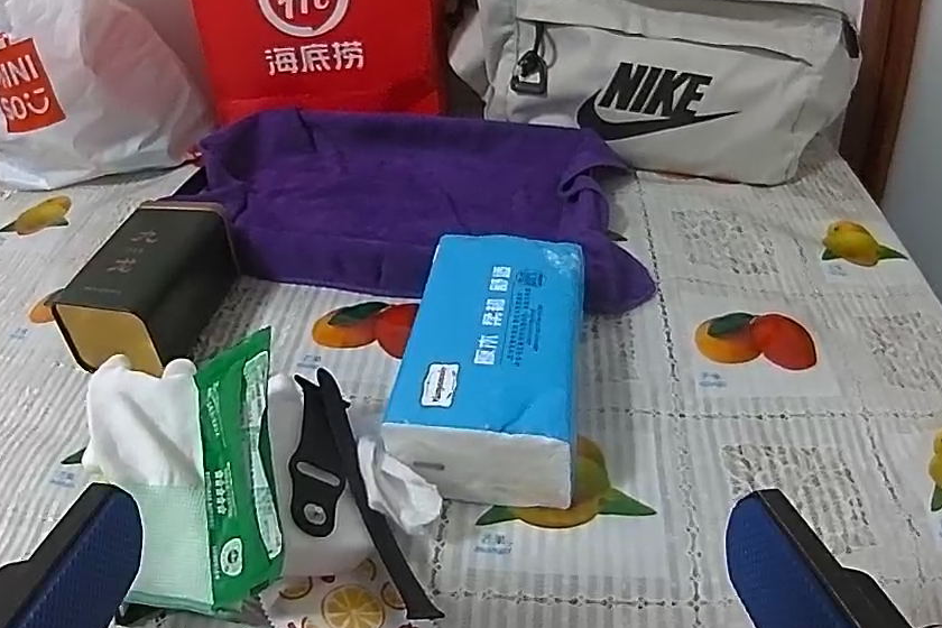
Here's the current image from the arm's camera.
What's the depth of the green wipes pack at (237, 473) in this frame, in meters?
Approx. 0.289 meters.
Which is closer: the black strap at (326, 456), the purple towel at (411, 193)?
The black strap.
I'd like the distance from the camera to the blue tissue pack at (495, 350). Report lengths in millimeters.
Approx. 339 millimeters.
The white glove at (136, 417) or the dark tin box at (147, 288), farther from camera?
The dark tin box.
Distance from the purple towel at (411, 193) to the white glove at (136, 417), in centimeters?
Approx. 32.1 centimeters.
